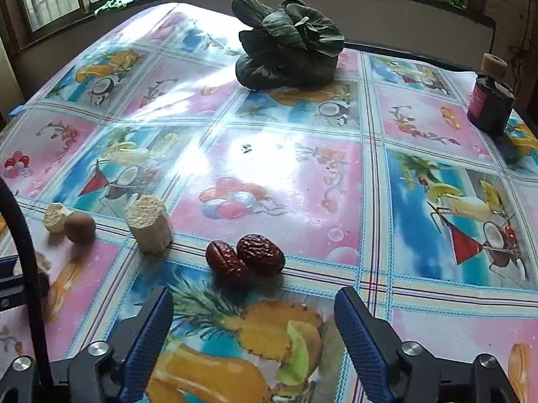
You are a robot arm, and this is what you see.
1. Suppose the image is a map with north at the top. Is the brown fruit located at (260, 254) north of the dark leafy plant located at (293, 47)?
no
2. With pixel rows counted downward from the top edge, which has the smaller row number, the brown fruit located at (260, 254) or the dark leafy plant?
the dark leafy plant
